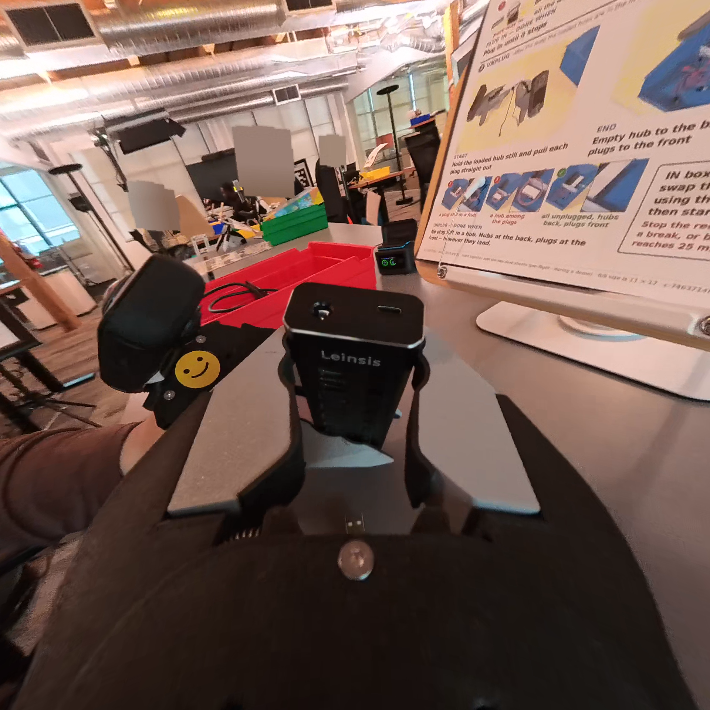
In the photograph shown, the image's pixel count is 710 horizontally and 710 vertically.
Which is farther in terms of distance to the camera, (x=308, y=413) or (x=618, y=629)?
(x=308, y=413)

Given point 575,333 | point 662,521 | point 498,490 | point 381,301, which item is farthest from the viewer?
point 575,333

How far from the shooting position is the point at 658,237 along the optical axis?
18.3cm

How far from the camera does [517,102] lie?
0.259 m

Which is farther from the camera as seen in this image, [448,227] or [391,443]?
[448,227]

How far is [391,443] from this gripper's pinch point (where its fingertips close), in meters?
0.142

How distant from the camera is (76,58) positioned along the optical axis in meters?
3.115

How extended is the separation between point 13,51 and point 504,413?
5265 millimetres

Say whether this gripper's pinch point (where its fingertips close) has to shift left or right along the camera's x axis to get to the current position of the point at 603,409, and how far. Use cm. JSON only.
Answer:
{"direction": "right", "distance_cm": 19.4}

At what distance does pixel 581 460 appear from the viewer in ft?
0.668

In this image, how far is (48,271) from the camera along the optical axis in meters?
4.725

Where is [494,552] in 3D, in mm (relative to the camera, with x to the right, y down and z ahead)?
(24, 34, 51)

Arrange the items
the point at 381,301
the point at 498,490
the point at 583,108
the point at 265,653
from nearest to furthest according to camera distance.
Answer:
the point at 265,653 → the point at 498,490 → the point at 381,301 → the point at 583,108

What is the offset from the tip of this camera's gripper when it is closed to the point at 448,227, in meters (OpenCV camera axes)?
(0.099, -0.120, 0.161)

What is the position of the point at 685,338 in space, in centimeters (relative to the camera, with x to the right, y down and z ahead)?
(18.6, -0.9, 16.8)

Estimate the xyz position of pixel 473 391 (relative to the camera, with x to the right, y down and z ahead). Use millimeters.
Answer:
(37, 11, 93)

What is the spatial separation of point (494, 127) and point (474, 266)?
0.129 meters

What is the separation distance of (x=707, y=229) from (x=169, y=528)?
0.278m

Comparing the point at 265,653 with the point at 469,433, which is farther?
the point at 469,433

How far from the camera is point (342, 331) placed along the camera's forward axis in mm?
108

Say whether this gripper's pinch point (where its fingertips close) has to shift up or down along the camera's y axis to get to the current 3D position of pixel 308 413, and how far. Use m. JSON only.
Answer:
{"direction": "down", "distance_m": 0.055}

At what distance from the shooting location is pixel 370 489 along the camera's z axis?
22.6 cm

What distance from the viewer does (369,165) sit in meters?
4.600

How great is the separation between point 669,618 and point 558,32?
1.261ft

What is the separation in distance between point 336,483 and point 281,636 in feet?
0.675

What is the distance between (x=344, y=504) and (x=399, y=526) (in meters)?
0.045

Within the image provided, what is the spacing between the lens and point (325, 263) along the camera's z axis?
54.4cm
